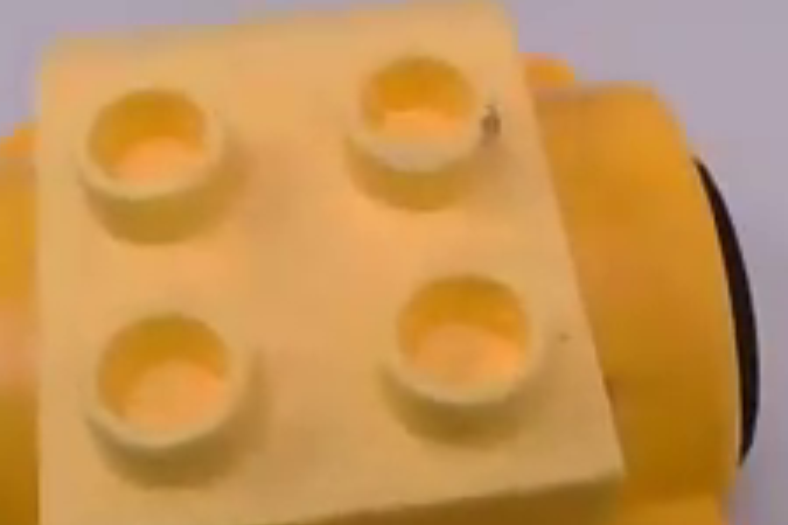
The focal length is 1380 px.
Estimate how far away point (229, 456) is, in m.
0.08
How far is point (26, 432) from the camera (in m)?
0.09
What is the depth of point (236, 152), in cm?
8.6
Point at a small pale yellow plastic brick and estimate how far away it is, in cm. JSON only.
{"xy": [309, 285], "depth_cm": 8.1}
